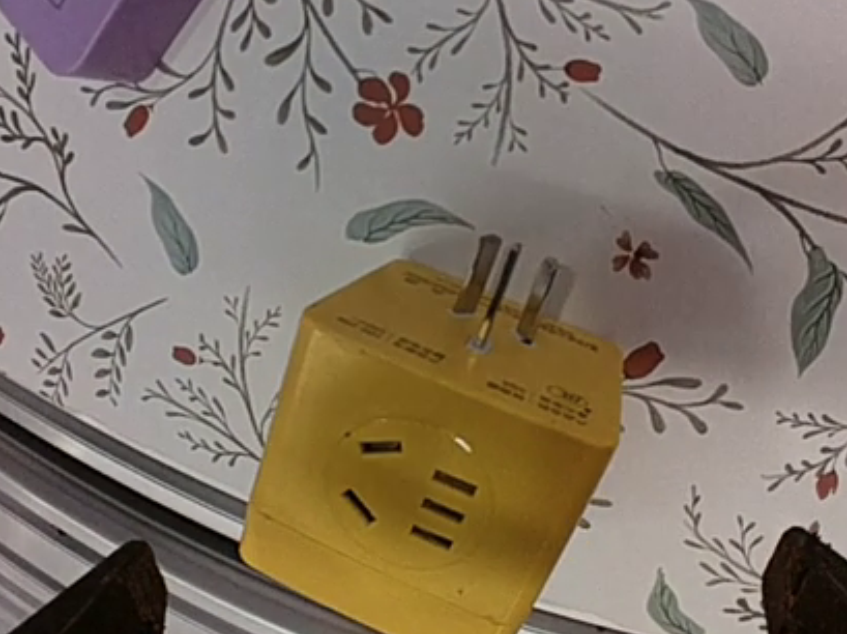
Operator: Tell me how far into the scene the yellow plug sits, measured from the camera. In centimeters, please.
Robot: 11.5
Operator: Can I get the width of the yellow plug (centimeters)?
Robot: 5.7
